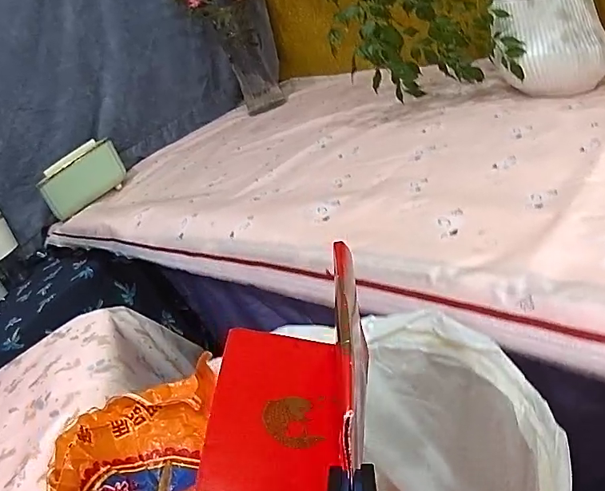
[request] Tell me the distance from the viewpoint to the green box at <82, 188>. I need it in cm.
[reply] 100.5 centimeters
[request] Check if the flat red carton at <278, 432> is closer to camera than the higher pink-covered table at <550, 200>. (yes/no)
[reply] yes
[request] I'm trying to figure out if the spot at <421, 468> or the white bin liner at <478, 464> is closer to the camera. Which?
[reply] the white bin liner at <478, 464>
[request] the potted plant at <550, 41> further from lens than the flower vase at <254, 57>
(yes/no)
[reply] no
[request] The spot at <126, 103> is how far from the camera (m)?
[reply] 1.185 meters
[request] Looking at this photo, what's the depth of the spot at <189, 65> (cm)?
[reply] 124.6 centimeters
